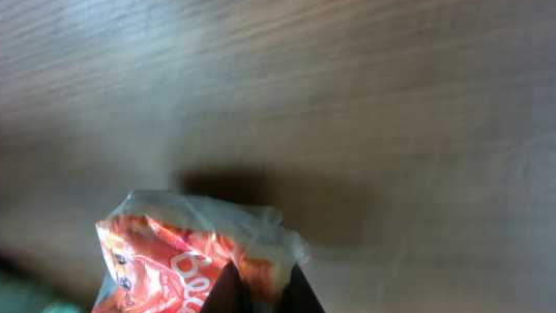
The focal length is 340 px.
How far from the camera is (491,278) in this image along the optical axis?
0.114 meters

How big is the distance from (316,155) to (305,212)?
2.3 centimetres

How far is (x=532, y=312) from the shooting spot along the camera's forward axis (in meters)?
0.115

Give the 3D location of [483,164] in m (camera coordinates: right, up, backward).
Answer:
(0.059, -0.002, -0.099)

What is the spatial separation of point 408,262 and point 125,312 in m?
0.097

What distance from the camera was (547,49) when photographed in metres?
0.083

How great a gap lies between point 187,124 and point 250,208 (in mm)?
37

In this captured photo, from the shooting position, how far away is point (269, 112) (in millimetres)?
108

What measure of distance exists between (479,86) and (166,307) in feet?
0.357

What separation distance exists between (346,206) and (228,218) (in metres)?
0.041

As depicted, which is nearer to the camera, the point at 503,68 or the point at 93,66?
the point at 503,68

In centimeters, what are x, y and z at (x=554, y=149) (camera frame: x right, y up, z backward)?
(7.4, 0.2, -9.2)

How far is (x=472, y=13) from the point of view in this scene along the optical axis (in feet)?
0.275

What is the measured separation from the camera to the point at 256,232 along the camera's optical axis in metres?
0.092

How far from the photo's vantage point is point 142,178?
0.440 ft

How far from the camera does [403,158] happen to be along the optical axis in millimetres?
104

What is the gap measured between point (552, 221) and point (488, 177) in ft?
0.075

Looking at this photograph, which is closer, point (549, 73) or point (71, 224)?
point (549, 73)

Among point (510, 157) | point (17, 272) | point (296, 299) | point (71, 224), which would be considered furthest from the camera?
point (17, 272)

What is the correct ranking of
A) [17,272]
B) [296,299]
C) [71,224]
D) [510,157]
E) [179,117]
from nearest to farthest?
[296,299], [510,157], [179,117], [71,224], [17,272]

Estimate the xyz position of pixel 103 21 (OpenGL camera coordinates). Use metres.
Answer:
(-0.058, 0.045, -0.109)

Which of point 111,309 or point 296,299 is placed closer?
point 296,299

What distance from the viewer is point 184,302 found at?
9.9cm
